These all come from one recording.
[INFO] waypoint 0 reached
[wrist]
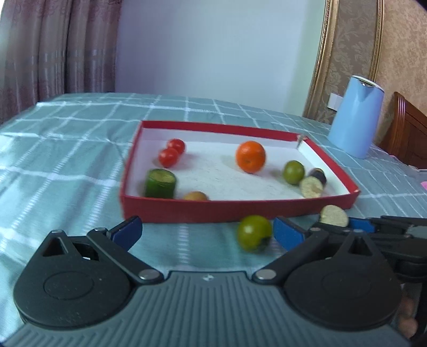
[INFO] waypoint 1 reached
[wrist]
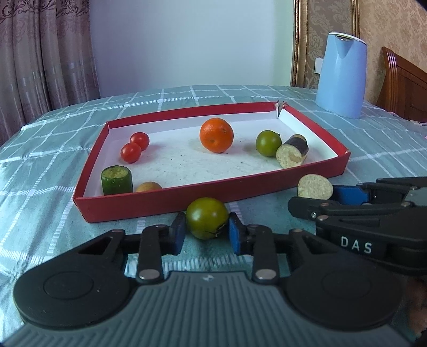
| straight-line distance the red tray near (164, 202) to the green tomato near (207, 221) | 4.5 cm |
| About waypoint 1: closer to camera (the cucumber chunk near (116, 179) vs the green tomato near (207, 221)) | the green tomato |
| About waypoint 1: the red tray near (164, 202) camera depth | 16.6 cm |
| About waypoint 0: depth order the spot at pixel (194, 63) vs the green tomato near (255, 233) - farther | the spot at pixel (194, 63) |
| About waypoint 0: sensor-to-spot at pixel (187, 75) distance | 109.3 cm |
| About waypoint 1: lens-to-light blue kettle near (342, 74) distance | 38.7 cm |
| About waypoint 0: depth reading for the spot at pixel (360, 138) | 44.3 cm |
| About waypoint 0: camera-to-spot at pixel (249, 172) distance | 27.4 cm |
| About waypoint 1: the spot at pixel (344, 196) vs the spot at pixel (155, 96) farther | the spot at pixel (155, 96) |
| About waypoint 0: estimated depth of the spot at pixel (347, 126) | 46.0 cm |
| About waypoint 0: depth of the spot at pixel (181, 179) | 24.3 cm |
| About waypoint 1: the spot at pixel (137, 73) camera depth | 107.1 cm |
